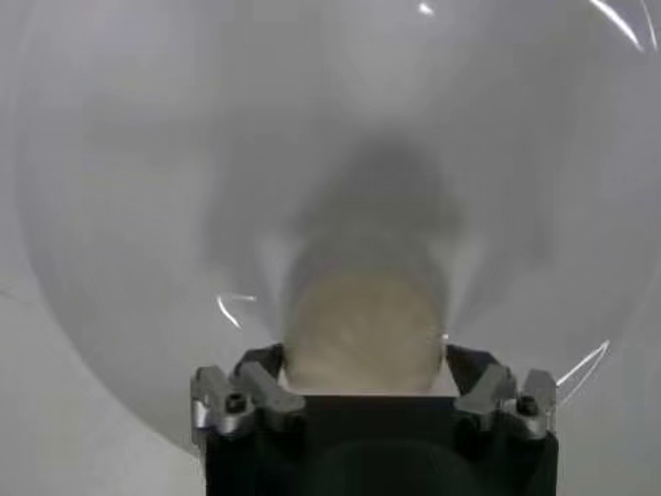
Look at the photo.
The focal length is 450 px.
What's the camera's distance to the spot at pixel (116, 352)?
222 millimeters
What distance separates the spot at pixel (144, 90) from the camera?
218 millimeters
Along the viewing direction, how far away is the spot at pixel (34, 334)?
239 millimeters
If you stretched a string from the spot at pixel (144, 90) straight to the spot at pixel (504, 286), how long would it be?
208 millimeters
What's the z-distance of the spot at pixel (621, 318) from the camera?
240 millimeters
